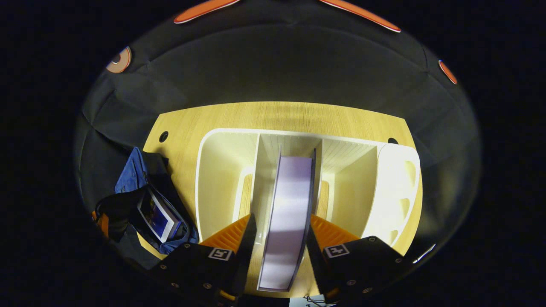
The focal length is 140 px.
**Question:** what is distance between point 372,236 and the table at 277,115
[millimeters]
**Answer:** Around 388mm.

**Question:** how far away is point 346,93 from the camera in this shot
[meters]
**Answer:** Around 0.286m.

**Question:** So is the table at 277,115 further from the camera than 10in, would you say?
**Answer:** Yes.

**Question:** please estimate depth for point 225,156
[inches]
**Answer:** Around 9.6in.

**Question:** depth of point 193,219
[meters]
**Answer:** Around 0.299m.

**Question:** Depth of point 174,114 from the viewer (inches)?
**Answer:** Around 17.7in.

